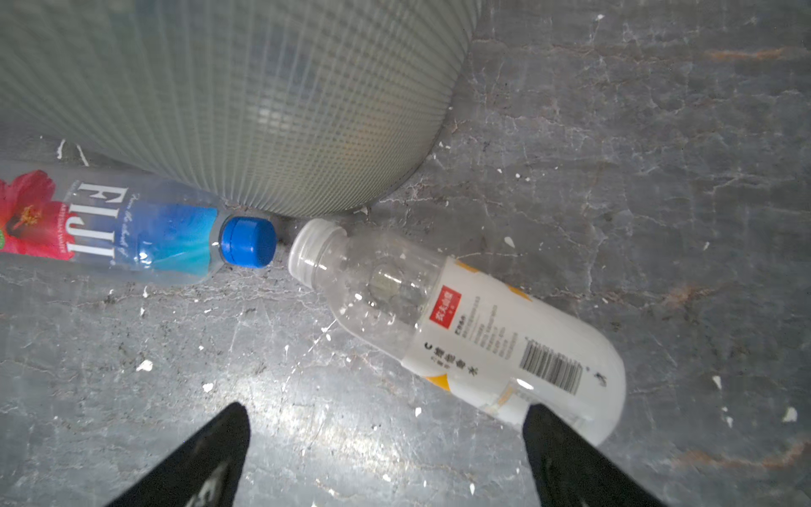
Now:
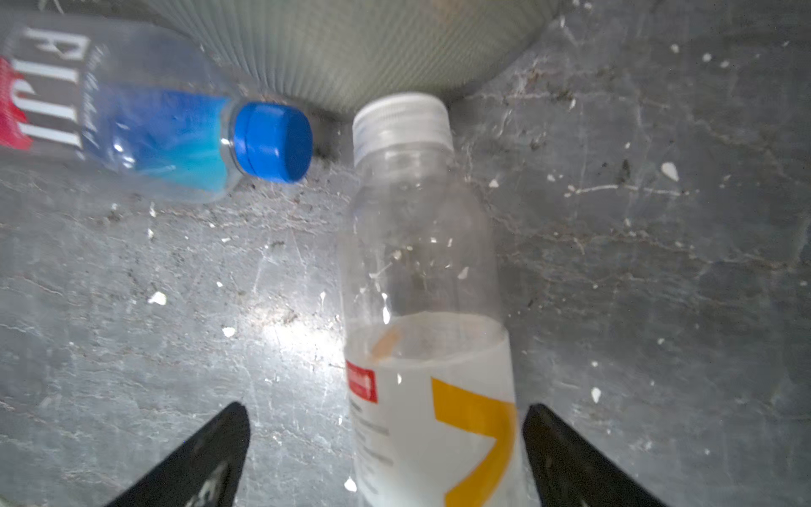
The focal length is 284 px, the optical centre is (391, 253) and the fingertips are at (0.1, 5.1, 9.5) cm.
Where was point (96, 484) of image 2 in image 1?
out of view
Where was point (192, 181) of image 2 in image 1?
[187, 270]
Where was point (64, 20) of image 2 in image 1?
[107, 176]
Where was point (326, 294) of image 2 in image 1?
[289, 346]
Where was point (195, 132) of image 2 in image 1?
[194, 240]
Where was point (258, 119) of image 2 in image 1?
[239, 230]
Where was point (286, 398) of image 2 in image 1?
[257, 439]
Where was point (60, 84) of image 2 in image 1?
[105, 218]
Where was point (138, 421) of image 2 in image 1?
[117, 485]
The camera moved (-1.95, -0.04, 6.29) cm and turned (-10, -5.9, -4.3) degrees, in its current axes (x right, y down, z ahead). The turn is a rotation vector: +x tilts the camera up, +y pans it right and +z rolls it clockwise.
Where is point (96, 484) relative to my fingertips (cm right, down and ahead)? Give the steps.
Match in image 1: out of view, so can't triangulate
Depth: about 19.9 cm
Right of the camera: about -20.7 cm
Down from the camera: about 15.2 cm
From the fingertips = (right, down, depth) - fingertips = (-20.7, 15.2, 19.9) - (0.1, 5.1, 9.5) = (-20.8, 10.1, 10.4) cm
Would closing now pinch that exact spot? no
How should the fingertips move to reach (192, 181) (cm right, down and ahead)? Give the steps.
Match in image 1: (187, 270)
Lens distortion: small
With the camera's turn undone = (187, 270) rotated by (10, 5.9, 4.3) degrees = (228, 207)
Disparity in x = 228 - 192 = 36 px
Pixels from centre = 228 - 391 = -163 px
Depth = (focal length * move right - pixels from centre * move ahead) / disparity = (284 * (-1.95) - (-163) * 6.29) / 36 = (-553.8 - (-1025.27)) / 36 = 471.47 / 36 = 13.1 cm
Right of the camera: about -9.1 cm
Down from the camera: about -3.2 cm
From the fingertips = (right, down, depth) - fingertips = (-9.1, -3.2, 13.1) - (0.1, 5.1, 9.5) = (-9.2, -8.3, 3.6) cm
Would closing now pinch that exact spot? no
